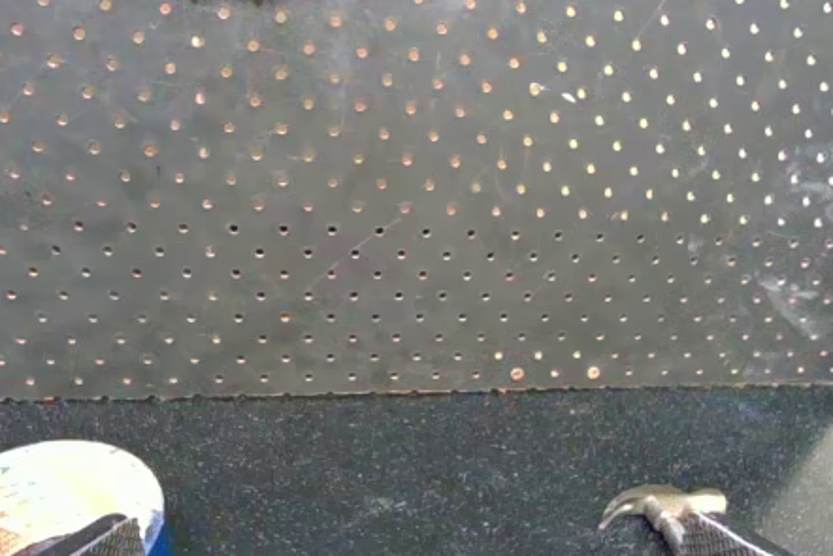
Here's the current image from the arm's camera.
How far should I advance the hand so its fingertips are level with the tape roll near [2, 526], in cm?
10.9cm.
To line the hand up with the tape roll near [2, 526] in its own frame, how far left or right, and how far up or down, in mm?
Left: 172mm; down: 117mm.
